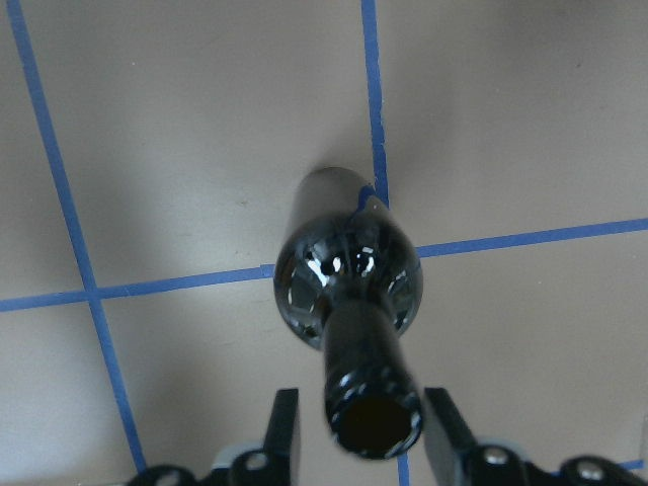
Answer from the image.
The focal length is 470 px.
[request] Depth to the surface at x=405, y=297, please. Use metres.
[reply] 0.210 m.
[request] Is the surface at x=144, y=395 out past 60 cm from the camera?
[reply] No.
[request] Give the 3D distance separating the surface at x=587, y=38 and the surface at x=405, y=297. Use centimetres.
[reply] 26.6 cm.
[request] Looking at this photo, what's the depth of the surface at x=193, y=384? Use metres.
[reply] 0.408 m.
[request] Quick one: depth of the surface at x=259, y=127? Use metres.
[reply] 0.347 m.
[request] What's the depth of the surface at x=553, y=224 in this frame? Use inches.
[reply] 15.0 in.
